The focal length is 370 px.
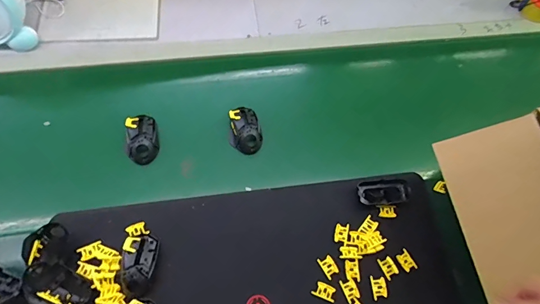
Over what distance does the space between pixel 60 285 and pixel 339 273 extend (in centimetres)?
54.1

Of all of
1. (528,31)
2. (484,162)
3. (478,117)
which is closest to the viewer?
(484,162)

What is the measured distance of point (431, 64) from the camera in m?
1.083

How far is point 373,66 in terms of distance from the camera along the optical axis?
3.679 ft

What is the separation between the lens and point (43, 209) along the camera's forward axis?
1.068m

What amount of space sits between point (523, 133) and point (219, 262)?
0.623m

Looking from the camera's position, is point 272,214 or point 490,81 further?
point 490,81

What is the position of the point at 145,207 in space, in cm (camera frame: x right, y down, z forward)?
(-26.5, 11.9, 78.9)

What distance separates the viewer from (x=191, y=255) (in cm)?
73.6

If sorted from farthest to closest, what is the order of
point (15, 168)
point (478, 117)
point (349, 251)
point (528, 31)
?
point (478, 117) → point (528, 31) → point (15, 168) → point (349, 251)

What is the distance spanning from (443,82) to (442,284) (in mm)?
663

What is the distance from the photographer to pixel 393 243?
2.517 ft

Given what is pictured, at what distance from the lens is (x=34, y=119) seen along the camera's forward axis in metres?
1.002

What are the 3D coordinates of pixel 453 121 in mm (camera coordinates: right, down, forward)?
(649, -107, 1285)

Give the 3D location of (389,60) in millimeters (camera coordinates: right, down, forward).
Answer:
(357, -273, 1092)

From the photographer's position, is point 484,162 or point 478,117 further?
point 478,117

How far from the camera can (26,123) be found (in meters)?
0.996

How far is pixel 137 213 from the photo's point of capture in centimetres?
78.5

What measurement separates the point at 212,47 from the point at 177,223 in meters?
0.513

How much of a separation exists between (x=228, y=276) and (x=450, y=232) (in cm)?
47.7

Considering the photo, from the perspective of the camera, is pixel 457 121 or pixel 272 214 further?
pixel 457 121

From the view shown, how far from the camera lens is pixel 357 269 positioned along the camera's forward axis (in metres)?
0.746

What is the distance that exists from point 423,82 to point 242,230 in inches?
30.43
